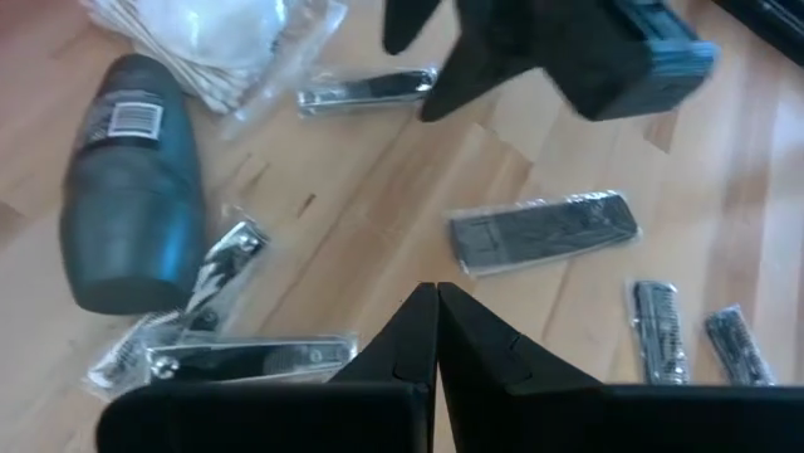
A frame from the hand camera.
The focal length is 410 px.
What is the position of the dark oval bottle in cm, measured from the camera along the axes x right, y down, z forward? [-9.6, -1.9, 14.2]
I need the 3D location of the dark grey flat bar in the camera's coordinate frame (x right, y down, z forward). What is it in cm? [8.0, 0.0, 23.5]
